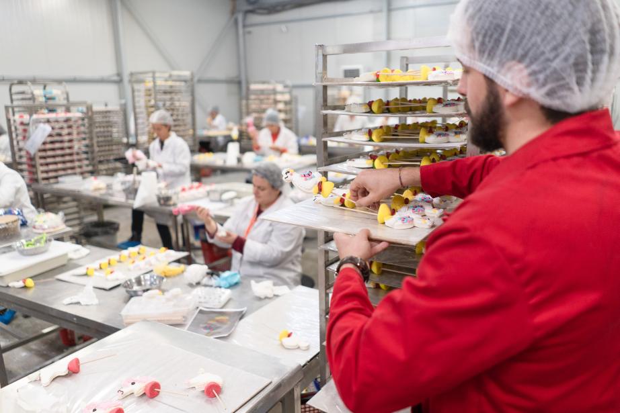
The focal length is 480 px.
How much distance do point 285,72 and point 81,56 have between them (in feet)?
17.2

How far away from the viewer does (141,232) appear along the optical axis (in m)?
5.87

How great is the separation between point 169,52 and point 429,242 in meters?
11.8

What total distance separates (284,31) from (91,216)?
734 centimetres

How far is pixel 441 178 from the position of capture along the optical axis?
1518 mm

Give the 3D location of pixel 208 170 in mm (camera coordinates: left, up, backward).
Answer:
(2290, 822, -10758)

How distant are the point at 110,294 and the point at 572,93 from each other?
257cm

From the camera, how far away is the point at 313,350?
2.15 m

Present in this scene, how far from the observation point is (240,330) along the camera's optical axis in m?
2.33

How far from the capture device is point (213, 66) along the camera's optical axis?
12.8 metres

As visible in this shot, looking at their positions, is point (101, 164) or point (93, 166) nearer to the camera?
point (93, 166)

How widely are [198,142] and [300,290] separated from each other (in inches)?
284

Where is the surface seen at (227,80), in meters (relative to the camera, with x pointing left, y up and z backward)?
(2.30, 3.51, -13.27)

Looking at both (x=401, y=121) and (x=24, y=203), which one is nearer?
(x=401, y=121)

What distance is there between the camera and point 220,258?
462 cm

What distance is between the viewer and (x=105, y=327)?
92.9 inches

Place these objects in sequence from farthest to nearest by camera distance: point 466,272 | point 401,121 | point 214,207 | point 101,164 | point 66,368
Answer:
1. point 101,164
2. point 214,207
3. point 401,121
4. point 66,368
5. point 466,272

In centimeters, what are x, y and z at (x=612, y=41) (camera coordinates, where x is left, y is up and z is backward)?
(-56, 31, -88)

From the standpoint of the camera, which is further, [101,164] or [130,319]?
[101,164]

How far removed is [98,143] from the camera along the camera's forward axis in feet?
23.8

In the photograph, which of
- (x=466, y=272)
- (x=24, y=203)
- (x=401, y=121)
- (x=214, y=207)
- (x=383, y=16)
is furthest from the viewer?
(x=383, y=16)

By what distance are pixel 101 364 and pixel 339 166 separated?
1.14m

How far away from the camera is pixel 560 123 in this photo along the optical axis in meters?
0.89
